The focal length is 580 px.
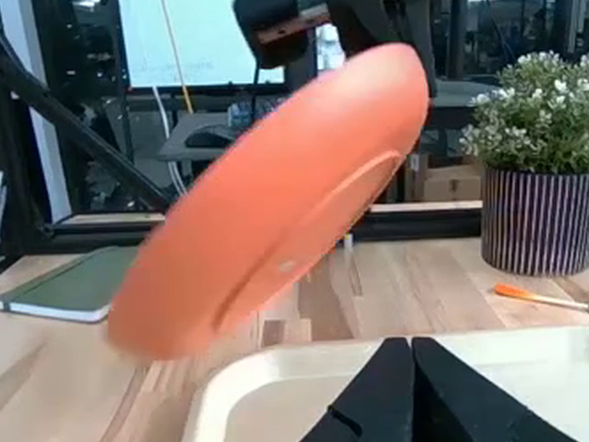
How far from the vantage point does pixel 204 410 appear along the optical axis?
0.397 metres

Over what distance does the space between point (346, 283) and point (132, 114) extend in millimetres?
3568

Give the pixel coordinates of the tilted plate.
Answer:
(270, 199)

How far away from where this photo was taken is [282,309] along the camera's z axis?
606 millimetres

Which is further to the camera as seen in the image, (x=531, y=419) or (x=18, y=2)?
(x=18, y=2)

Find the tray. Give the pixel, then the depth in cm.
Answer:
(563, 377), 43.9 cm

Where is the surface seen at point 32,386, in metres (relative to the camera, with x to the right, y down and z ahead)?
(-0.212, 0.136, 0.487)

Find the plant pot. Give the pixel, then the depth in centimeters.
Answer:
(545,208), 62.9 centimeters

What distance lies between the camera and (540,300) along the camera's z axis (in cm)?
58.6

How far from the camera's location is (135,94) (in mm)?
3959

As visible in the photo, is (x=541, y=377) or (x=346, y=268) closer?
(x=541, y=377)

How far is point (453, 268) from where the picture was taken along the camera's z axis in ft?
2.282

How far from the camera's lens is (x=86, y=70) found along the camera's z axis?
401.5 centimetres

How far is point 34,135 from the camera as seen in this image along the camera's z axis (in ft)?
2.803

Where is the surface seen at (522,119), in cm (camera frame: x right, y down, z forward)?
(24.9, -11.0, 61.1)

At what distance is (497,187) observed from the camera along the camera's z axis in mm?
660

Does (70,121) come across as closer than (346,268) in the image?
No

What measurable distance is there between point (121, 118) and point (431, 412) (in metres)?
4.106

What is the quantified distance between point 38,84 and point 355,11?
542 mm

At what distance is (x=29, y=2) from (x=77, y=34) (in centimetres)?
30.4
